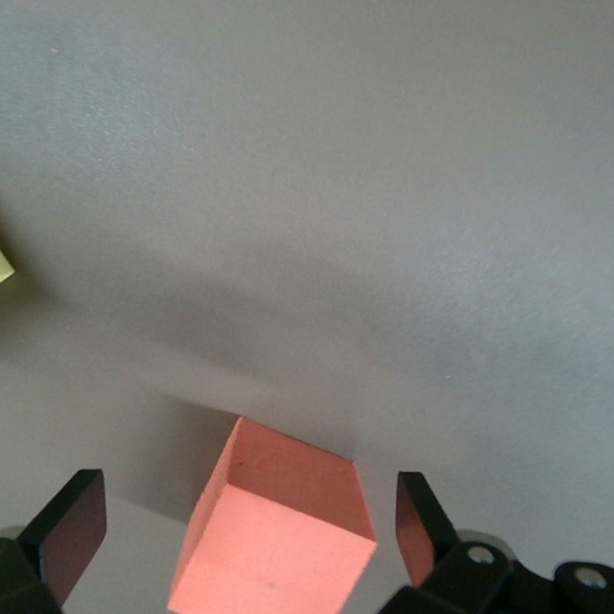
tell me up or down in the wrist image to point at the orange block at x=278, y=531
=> down
